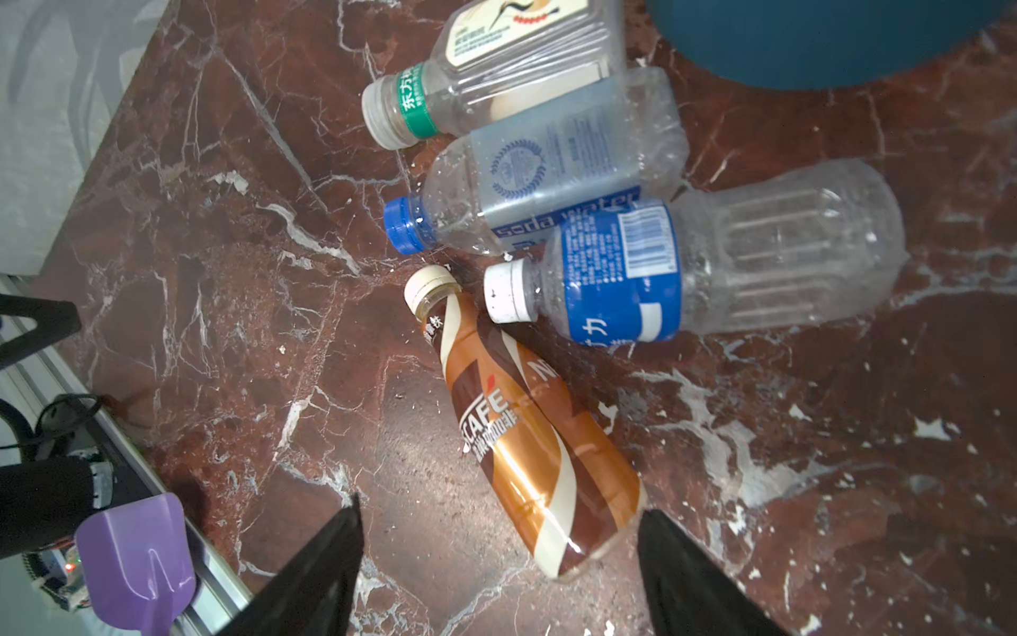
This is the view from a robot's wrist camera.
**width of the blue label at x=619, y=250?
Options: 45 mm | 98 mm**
45 mm

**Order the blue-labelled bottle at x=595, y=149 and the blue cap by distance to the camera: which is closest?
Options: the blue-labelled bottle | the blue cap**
the blue-labelled bottle

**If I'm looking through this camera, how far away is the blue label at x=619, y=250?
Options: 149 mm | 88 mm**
149 mm

